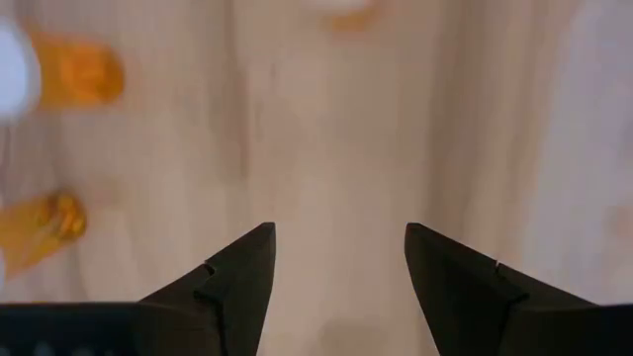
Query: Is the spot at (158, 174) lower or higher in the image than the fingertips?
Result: higher
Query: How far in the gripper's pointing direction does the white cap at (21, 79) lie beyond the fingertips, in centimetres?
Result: approx. 4.4 cm
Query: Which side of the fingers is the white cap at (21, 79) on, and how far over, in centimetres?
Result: left by 13.4 cm
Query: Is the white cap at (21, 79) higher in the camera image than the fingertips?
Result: yes
